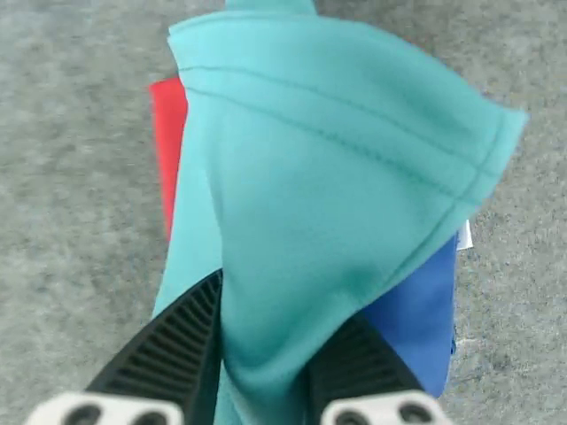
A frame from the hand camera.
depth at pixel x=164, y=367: 3.4 in
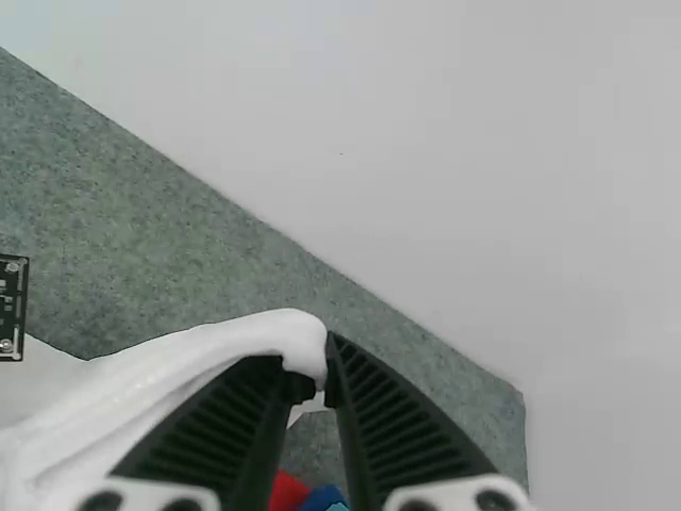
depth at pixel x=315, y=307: 20.5 in
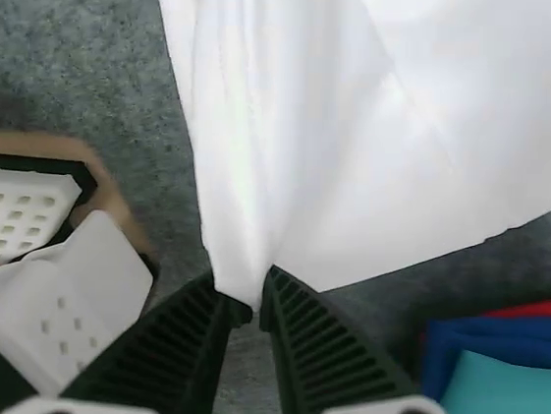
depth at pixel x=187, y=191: 8.1 in
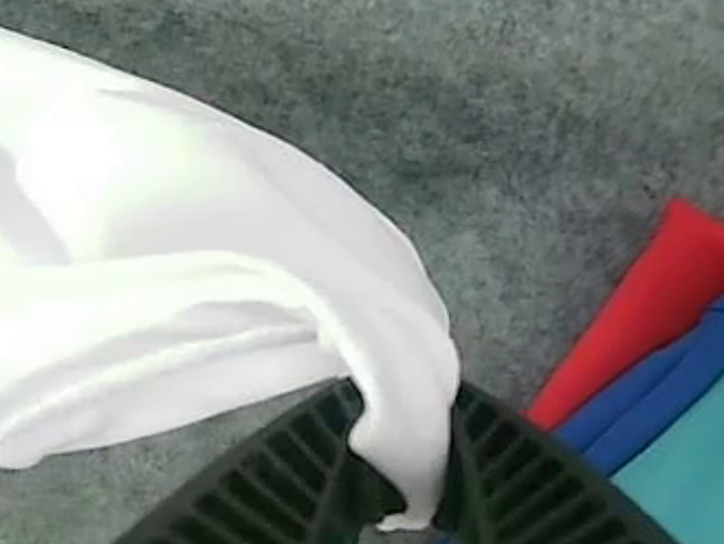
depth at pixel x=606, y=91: 12.3 in
